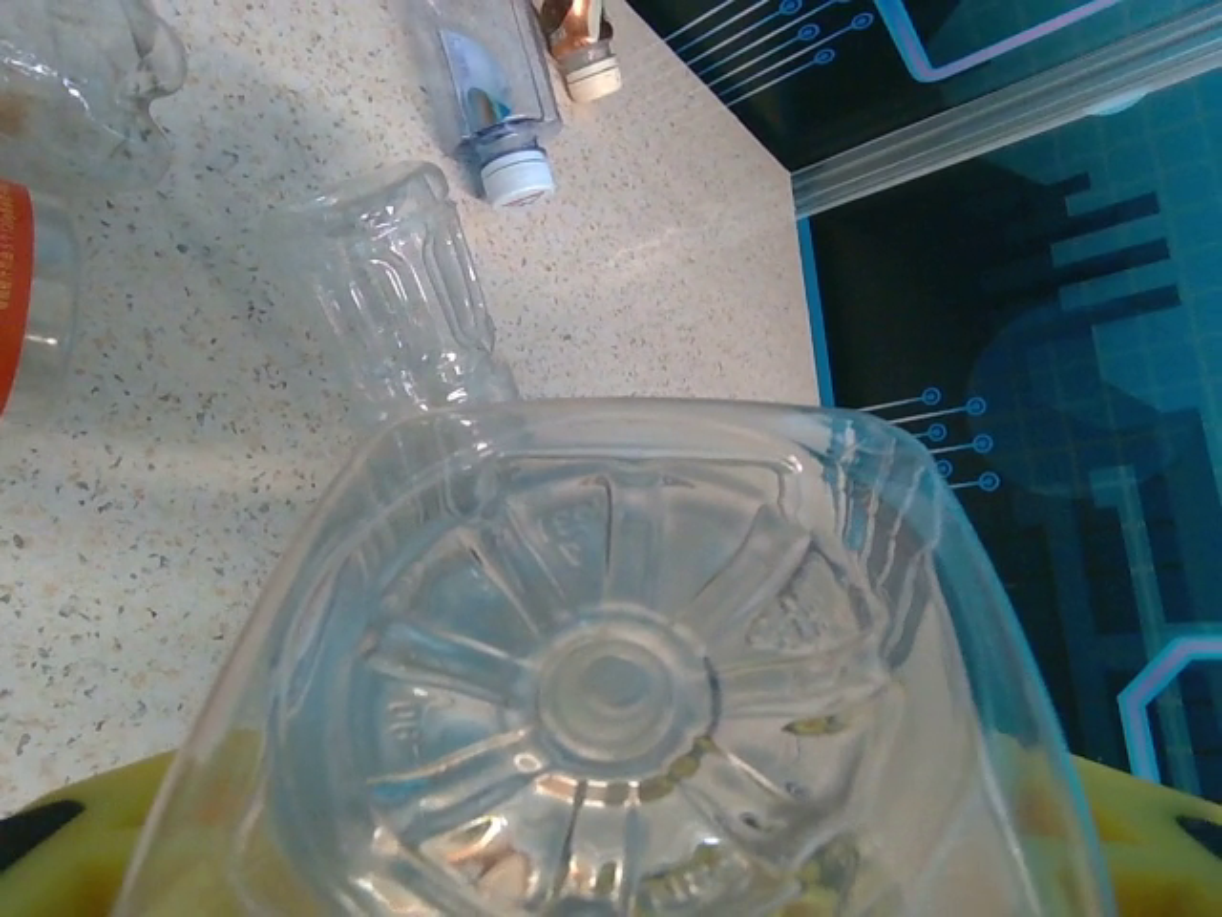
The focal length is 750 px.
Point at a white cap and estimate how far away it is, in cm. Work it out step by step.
Pixel: (516, 180)
Edge pixels: (483, 187), (550, 171)
Size in pixels = √((550 - 483)² + (187 - 171)²) = 69 px
Physical size ≈ 3.2 cm
Distance = focal length × physical size / size in pixels = 750 × 3.2 / 69 = 34.8 cm
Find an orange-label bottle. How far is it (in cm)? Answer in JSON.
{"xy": [20, 297], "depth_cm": 15.1}
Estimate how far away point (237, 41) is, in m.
0.27
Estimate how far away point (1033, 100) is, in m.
0.68
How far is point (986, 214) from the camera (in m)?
0.72
